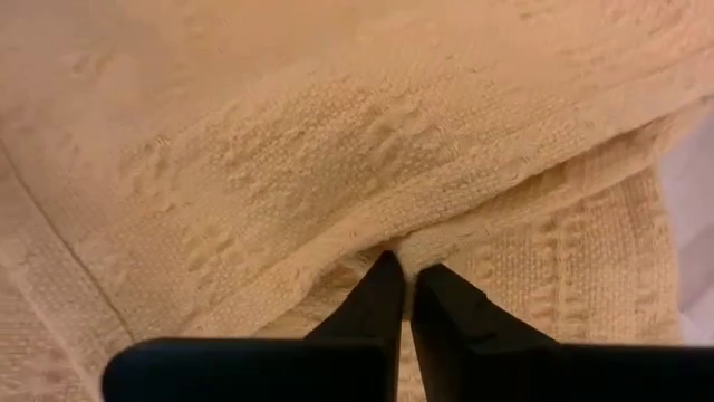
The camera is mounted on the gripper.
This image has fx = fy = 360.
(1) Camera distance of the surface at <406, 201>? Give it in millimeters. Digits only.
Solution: 104
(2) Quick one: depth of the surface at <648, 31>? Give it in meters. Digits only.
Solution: 0.119
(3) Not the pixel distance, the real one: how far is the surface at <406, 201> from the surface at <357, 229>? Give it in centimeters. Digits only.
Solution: 1.6
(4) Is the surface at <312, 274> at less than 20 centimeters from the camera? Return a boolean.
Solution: true
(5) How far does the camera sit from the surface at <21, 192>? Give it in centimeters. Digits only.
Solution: 10.6
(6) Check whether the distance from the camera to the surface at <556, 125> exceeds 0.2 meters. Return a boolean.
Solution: false
